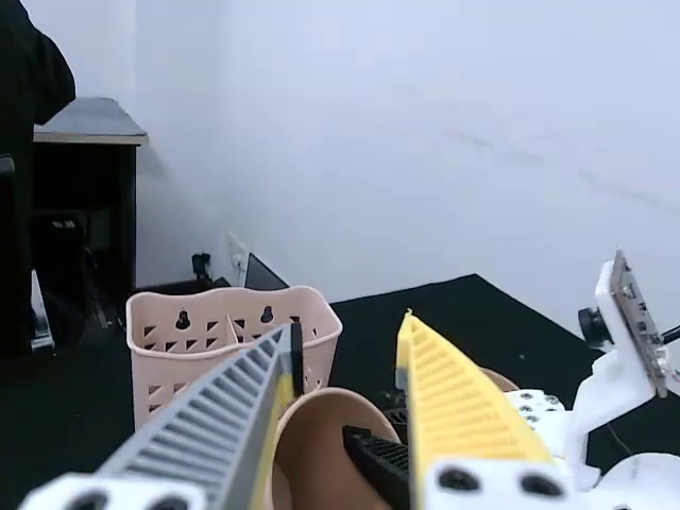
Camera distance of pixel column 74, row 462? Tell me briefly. Close to 40.5 centimetres.
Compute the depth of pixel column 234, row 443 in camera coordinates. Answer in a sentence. Pixel column 234, row 443 sits about 8.4 centimetres away.
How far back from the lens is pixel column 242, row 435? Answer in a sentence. I'd say 8.6 centimetres.
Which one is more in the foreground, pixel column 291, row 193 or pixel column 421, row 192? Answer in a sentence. Pixel column 421, row 192 sits closer.
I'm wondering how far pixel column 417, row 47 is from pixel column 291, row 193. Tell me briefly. About 55.3 centimetres.
